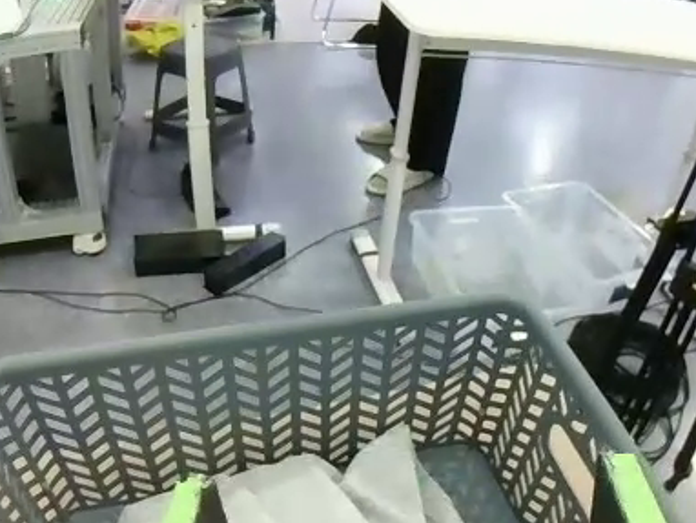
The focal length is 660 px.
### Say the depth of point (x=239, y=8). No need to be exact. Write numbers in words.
three hundred forty-one centimetres

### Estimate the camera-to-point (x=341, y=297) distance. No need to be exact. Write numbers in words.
one hundred ninety-two centimetres

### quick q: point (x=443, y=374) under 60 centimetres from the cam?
yes

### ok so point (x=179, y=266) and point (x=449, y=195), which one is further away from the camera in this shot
point (x=449, y=195)

